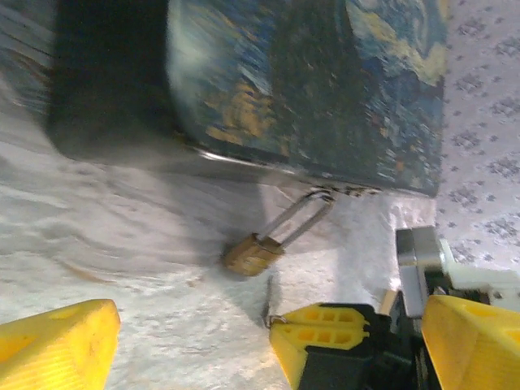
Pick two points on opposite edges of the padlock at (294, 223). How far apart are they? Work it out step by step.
Physical size ≈ 7.2 cm
Endpoints: (232, 270), (332, 196)
Size in pixels = √((332 − 232)² + (270 − 196)²) = 124 px
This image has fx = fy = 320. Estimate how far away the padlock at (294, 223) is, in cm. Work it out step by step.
Depth = focal length × physical size ÷ size in pixels = 320 × 7.2 ÷ 124 = 18.6 cm
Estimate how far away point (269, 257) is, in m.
0.19
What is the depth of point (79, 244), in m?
0.13
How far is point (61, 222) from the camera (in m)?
0.13
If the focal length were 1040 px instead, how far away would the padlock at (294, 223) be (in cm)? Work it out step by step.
Depth = focal length × physical size ÷ size in pixels = 1040 × 7.2 ÷ 124 = 60.4 cm
